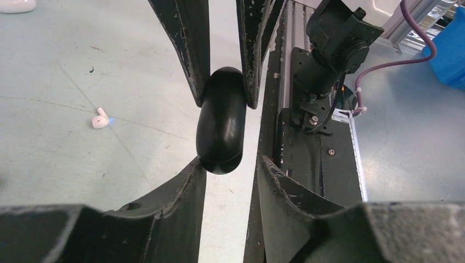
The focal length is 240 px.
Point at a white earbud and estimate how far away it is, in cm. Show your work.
Position in the image: (101, 120)
Edge pixels: (96, 128), (104, 112)
Span in the image = √((104 − 96)² + (128 − 112)²) = 18 px
Physical span ≈ 2.3 cm
Distance from the camera = focal length × physical span ÷ span in the image = 240 × 2.3 ÷ 18 = 30.7 cm
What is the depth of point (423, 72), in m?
0.57
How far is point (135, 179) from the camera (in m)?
0.26
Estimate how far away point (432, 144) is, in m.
0.42
